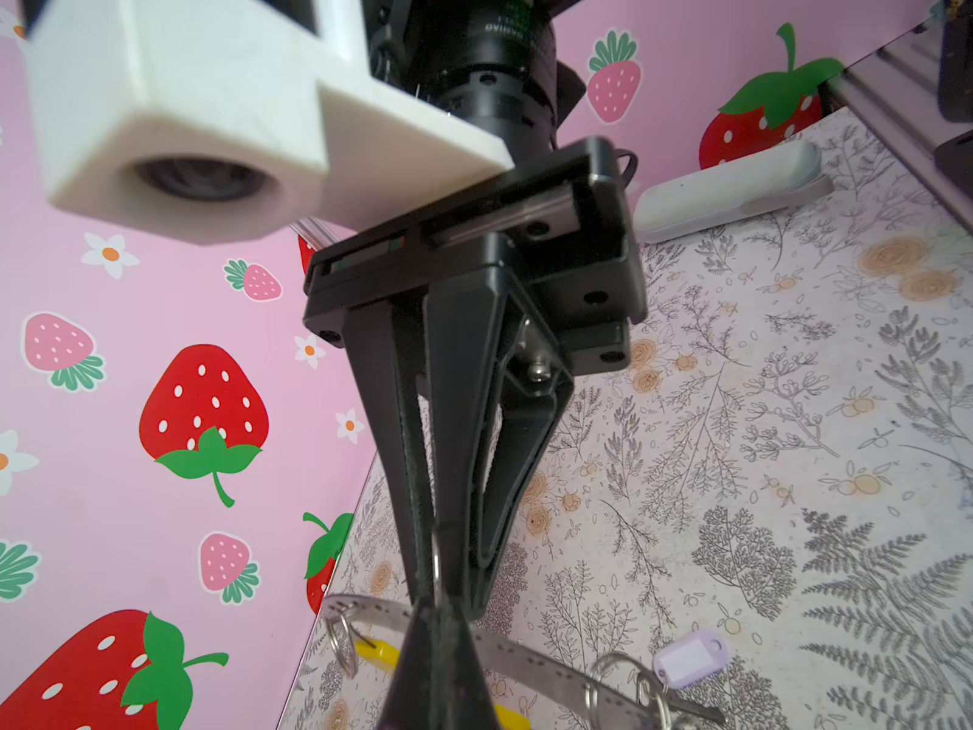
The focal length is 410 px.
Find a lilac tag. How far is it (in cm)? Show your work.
Location: (690, 657)
Edge pixels: (657, 676), (724, 641)
Span in pixels = sqrt((724 - 657)**2 + (676 - 641)**2) = 76 px
Physical span ~ 5.0 cm
Depth = focal length * physical span / span in pixels = 410 * 5.0 / 76 = 27.0 cm
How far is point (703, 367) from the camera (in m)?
0.39
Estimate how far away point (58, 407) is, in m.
0.48
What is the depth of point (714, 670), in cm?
26.4
